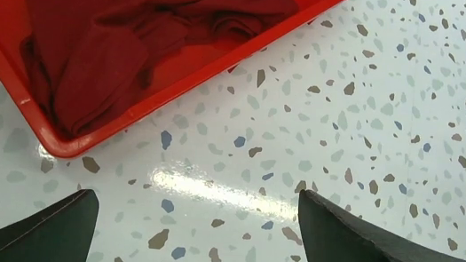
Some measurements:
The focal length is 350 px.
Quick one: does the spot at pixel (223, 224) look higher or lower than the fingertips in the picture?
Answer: lower
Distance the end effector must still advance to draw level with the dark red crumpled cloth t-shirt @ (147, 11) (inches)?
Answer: 10.4
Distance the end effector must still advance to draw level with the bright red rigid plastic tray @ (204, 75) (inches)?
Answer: 7.4
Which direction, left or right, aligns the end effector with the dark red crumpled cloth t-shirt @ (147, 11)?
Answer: left
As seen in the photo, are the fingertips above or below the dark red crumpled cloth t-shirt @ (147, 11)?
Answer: below
